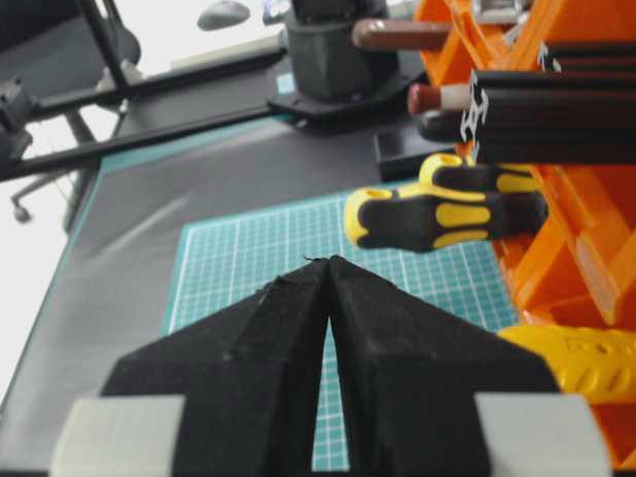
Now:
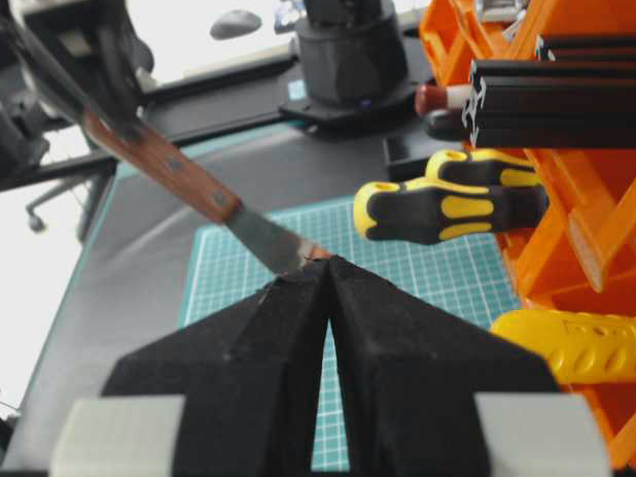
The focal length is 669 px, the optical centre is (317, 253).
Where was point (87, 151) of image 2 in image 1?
[72, 144]
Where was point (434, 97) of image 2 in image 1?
[428, 97]
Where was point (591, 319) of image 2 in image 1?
[593, 336]
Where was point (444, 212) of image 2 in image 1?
[438, 221]
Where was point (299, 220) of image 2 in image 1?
[288, 218]
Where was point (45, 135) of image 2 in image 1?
[28, 128]
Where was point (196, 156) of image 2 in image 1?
[181, 150]
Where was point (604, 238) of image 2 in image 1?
[617, 267]
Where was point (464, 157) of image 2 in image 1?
[459, 161]
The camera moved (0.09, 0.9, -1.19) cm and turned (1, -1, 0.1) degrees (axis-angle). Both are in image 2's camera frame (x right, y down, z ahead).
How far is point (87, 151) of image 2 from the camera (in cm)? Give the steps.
Same point in image 1: (72, 144)
Lens distortion: small
Corrected for the turn = (72, 144) rotated by (-1, 1, -0.1) degrees = (86, 157)
Shift in y = 157 − 151 = 6 px, too small to triangulate
Depth by eye ≈ 83.7 cm
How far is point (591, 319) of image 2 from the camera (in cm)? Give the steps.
Same point in image 1: (593, 336)
Lens distortion: small
Corrected for the turn = (593, 336) rotated by (-1, 1, -0.1) degrees = (608, 348)
Shift in y = 348 − 319 = 29 px
Pixels from centre = 348 − 253 = 95 px
Depth = (focal length × move down − pixels from centre × move ahead) / shift = (669 × 0.9 − 95 × (-1.19)) / 29 = (602.1 − (-113.05)) / 29 = 715.15 / 29 = 24.7 cm
